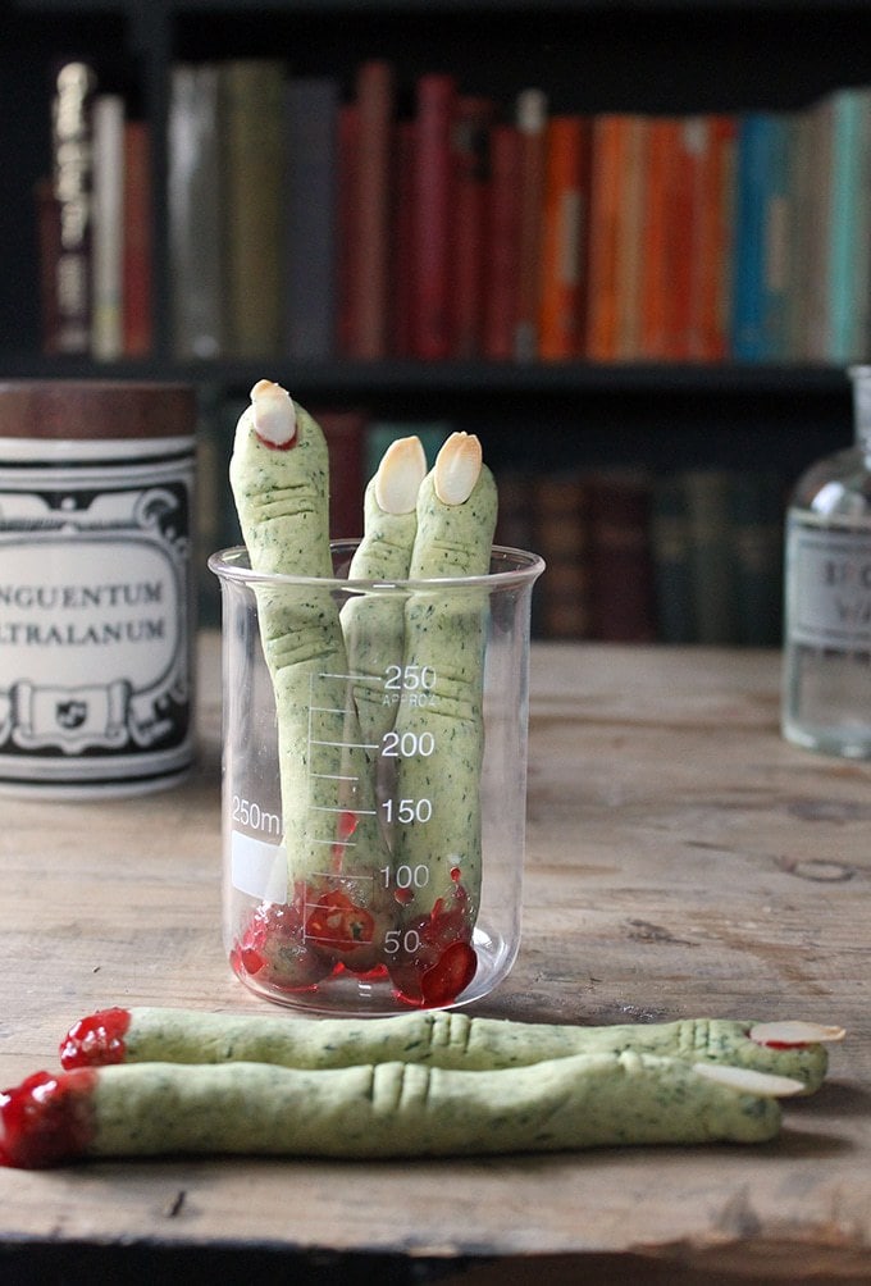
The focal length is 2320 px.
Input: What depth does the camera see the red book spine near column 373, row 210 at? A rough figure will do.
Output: It's roughly 1.5 m from the lens.
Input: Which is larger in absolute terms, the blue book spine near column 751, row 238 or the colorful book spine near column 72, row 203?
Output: Probably the colorful book spine.
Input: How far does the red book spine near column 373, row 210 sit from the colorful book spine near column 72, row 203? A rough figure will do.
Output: 0.2 m
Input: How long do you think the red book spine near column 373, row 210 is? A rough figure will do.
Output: It measures roughly 0.2 m.
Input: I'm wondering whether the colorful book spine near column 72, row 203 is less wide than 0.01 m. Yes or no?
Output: No
